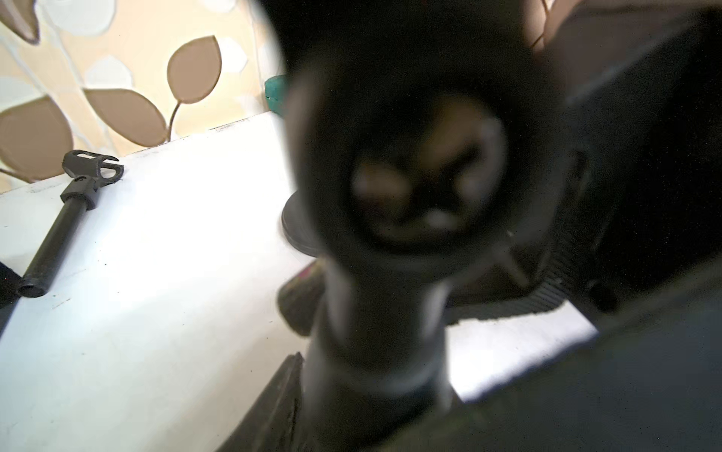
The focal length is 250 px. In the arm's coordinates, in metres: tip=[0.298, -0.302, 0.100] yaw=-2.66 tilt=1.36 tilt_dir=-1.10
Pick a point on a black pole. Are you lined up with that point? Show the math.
Black pole: at (61, 237)
Where the gripper would land if lowered vertically: (355, 438)
Gap right in the image ≈ -0.278 m
Gap up in the image ≈ 0.136 m
Image right, in the arm's axes = (cos(yaw), sin(yaw)) = (cos(-2.66), sin(-2.66)) = (-0.886, -0.463)
Image up, in the arm's axes = (-sin(yaw), cos(yaw)) = (0.463, -0.886)
Move = gap right · image right + gap up · image up = -0.278 · (-0.886, -0.463) + 0.136 · (0.463, -0.886) = (0.309, 0.008) m
Goal = tip + move = (0.298, -0.302) + (0.309, 0.008) = (0.607, -0.294) m
Length of the move = √(0.309² + 0.008²) = 0.309 m
Lined up (within 0.02 m)? 0.309 ≥ 0.02, so no
